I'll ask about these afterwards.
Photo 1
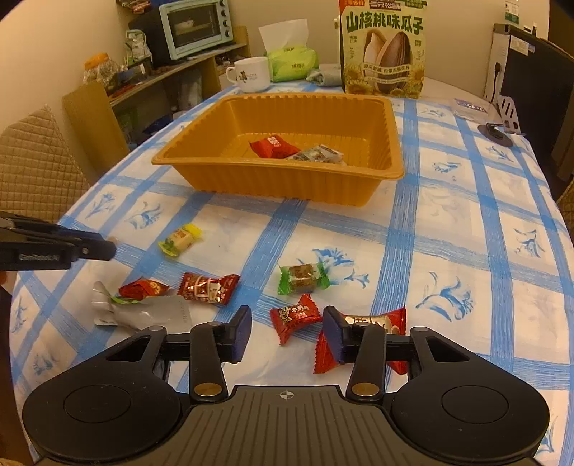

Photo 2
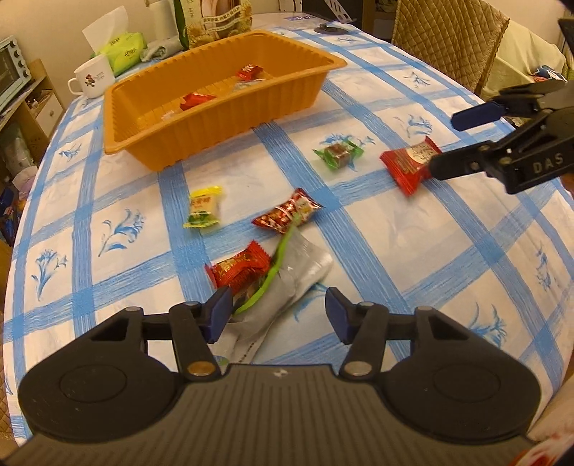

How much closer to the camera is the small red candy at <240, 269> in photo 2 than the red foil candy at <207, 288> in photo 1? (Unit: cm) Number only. 4
